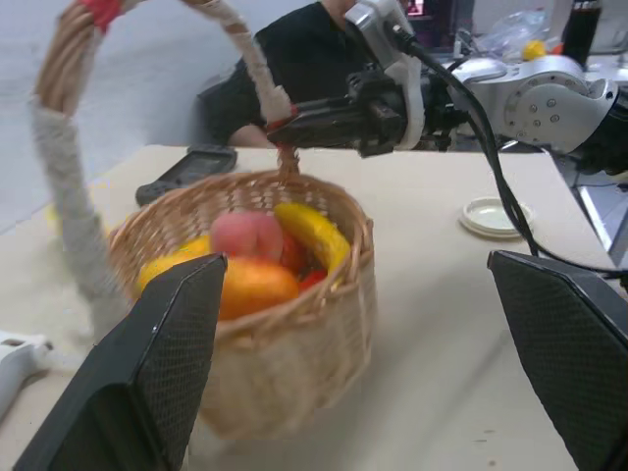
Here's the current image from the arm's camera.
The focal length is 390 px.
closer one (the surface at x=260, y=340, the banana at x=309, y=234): the surface at x=260, y=340
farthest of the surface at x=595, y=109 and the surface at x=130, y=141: the surface at x=130, y=141
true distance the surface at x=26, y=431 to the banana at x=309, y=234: 0.26 m
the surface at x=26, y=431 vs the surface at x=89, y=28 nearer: the surface at x=89, y=28
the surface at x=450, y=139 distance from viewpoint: 0.30 m
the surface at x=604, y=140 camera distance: 0.28 m
